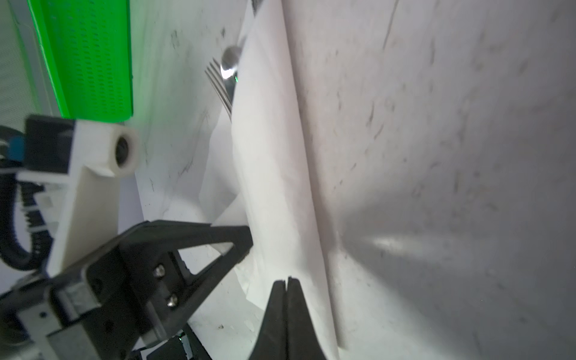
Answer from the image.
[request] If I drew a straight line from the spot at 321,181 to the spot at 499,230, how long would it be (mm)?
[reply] about 64 millimeters
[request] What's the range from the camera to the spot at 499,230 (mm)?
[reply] about 62 millimeters
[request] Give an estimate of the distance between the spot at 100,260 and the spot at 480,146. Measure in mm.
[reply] about 172 millimeters
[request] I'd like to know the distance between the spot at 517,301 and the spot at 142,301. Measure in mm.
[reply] about 175 millimeters
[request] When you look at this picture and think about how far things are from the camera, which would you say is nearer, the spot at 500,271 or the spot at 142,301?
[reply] the spot at 500,271
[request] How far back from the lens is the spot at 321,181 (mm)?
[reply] about 104 millimeters
